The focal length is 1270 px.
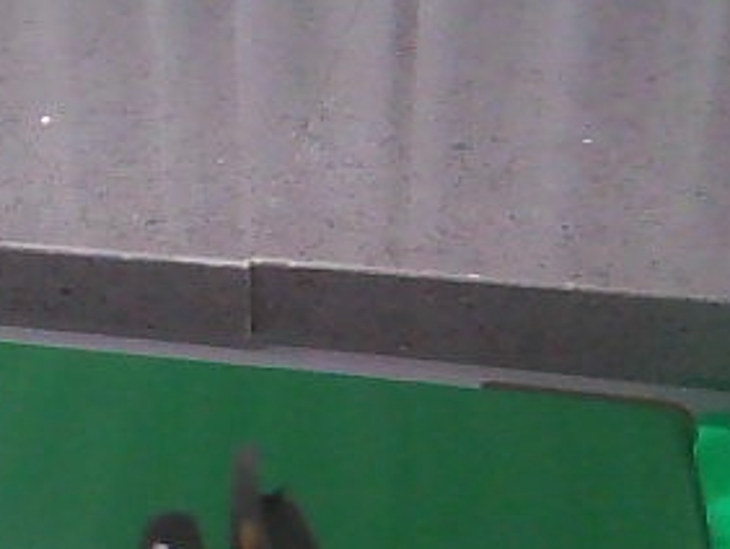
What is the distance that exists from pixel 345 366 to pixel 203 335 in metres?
0.066

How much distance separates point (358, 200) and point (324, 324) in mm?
79

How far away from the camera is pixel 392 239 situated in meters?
0.581

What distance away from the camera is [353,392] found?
1.672 feet

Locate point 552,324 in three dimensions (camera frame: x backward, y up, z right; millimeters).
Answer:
(-553, -21, 78)

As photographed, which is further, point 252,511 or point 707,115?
point 707,115

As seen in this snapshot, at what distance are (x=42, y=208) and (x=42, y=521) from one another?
205 millimetres

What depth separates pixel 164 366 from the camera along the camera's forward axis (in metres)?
0.520

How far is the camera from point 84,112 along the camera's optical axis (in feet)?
2.329

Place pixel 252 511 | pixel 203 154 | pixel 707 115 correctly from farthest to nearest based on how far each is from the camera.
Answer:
pixel 707 115
pixel 203 154
pixel 252 511

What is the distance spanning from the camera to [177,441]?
477mm

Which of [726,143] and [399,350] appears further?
[726,143]

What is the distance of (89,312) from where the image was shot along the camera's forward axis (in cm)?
57.1

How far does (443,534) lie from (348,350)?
0.145 metres

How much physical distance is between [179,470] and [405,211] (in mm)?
196

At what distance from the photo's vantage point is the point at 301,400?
0.503 metres

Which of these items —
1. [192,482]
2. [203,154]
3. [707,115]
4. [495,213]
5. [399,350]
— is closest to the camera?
[192,482]

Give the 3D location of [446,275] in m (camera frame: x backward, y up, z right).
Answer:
(-0.551, -0.001, 0.034)

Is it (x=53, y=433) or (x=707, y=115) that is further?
(x=707, y=115)

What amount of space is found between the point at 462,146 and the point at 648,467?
0.251 meters

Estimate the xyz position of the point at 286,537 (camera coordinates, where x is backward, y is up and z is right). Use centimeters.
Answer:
(-10.7, -2.2, -0.7)

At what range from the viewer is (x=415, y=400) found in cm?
50.7

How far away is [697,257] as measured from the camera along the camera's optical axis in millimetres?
573
